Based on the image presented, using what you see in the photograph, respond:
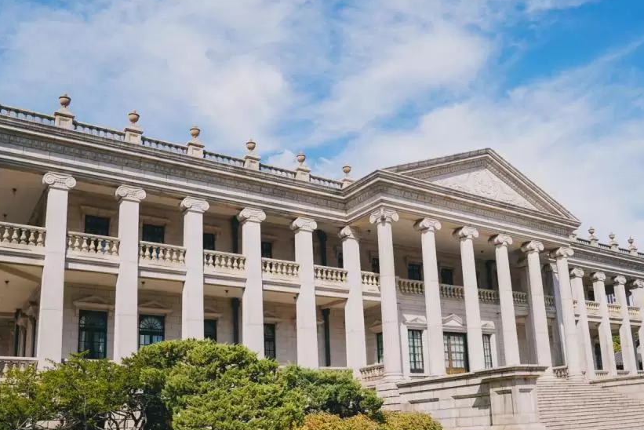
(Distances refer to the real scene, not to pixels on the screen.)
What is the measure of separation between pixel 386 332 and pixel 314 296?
341 cm

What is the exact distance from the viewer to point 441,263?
35707 mm

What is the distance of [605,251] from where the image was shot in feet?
138

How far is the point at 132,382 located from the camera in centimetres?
1766

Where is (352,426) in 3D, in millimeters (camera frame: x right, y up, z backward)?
(957, -6611, -20248)

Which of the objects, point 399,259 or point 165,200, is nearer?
point 165,200

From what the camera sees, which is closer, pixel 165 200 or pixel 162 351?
pixel 162 351

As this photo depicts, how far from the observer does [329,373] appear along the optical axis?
877 inches

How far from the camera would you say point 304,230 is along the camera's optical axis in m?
28.7

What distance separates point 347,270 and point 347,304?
1.52 m

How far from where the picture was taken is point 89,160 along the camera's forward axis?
23949 mm

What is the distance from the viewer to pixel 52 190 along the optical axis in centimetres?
2303

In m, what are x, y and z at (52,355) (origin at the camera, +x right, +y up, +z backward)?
(-8.69, -4.52, -21.31)

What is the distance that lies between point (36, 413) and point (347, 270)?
14857mm

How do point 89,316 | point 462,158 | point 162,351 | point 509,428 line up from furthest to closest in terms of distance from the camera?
point 462,158 > point 89,316 > point 509,428 > point 162,351

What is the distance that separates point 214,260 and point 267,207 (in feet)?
10.6

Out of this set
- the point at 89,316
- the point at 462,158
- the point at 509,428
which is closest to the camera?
the point at 509,428

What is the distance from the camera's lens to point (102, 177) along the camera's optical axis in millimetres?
24098

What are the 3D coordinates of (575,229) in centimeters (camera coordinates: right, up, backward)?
(1374, -79, -3508)

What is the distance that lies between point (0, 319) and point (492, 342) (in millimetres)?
24539

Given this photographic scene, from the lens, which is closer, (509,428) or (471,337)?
(509,428)

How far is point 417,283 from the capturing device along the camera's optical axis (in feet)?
105

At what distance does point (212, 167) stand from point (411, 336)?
40.6 feet
